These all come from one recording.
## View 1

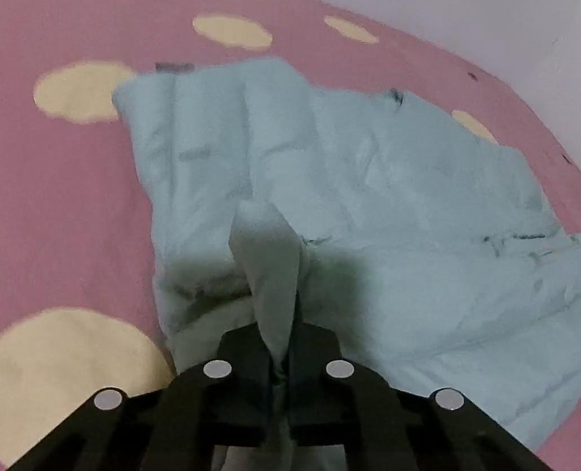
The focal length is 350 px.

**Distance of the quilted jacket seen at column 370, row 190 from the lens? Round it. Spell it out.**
twenty-three centimetres

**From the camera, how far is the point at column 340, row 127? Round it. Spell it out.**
twenty-six centimetres

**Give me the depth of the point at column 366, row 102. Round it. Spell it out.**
thirty centimetres

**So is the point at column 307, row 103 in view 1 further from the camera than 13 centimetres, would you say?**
yep

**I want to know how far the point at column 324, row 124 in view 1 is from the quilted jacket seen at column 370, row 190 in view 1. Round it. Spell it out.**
seven centimetres

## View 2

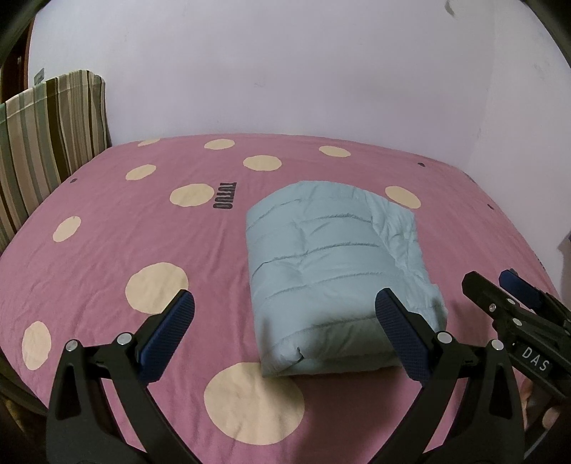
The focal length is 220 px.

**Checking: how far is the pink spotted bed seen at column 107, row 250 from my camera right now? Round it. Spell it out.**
thirty centimetres

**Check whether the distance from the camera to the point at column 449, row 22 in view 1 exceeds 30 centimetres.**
yep

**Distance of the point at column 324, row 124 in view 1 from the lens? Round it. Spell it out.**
twenty-six centimetres

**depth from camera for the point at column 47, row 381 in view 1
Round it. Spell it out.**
twelve centimetres

